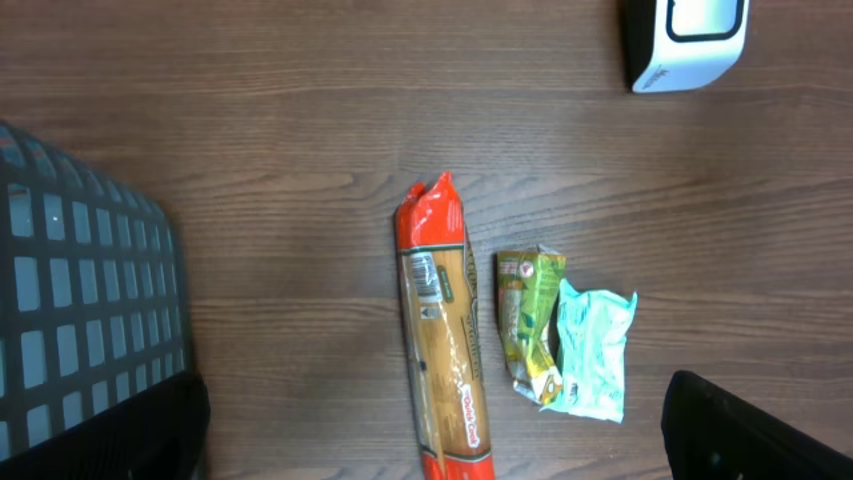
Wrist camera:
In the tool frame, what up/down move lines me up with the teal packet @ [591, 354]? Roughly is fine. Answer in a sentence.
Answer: The up/down move of the end effector in its own frame that lines it up with the teal packet @ [591, 354] is 0.20 meters down.
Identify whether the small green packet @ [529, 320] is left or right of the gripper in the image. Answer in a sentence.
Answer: With respect to the fingers, the small green packet @ [529, 320] is located on the right.
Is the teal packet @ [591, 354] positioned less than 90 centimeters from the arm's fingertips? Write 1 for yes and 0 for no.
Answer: 1
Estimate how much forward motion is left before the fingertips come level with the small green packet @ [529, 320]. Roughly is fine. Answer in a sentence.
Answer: To be level with the small green packet @ [529, 320], the gripper must still advance 0.23 meters.
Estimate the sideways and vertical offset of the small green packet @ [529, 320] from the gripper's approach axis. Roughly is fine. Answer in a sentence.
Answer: Aligning the claw with the small green packet @ [529, 320] in the gripper's own frame takes 0.09 meters to the right and 0.15 meters down.
